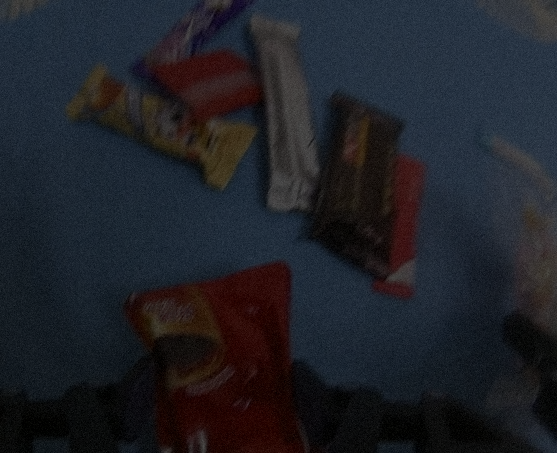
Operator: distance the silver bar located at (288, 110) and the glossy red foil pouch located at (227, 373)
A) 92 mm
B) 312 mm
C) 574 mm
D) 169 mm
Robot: D) 169 mm
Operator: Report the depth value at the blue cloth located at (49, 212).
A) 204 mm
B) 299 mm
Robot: A) 204 mm
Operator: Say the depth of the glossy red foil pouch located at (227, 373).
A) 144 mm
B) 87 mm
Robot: A) 144 mm
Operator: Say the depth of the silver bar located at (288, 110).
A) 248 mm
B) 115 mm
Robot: A) 248 mm
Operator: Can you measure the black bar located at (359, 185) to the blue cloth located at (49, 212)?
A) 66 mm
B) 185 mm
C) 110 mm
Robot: B) 185 mm
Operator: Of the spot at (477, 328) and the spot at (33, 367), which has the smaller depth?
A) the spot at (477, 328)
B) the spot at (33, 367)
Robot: B) the spot at (33, 367)
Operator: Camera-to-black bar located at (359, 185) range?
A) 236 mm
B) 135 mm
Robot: A) 236 mm
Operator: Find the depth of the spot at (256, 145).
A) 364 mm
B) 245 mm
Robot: B) 245 mm
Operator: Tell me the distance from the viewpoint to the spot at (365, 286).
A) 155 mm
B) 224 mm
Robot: B) 224 mm
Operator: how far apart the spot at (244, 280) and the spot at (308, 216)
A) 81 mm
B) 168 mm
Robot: A) 81 mm
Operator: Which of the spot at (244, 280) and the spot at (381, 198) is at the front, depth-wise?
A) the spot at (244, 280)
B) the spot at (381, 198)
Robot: A) the spot at (244, 280)
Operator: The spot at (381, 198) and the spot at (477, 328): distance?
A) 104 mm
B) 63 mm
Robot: A) 104 mm
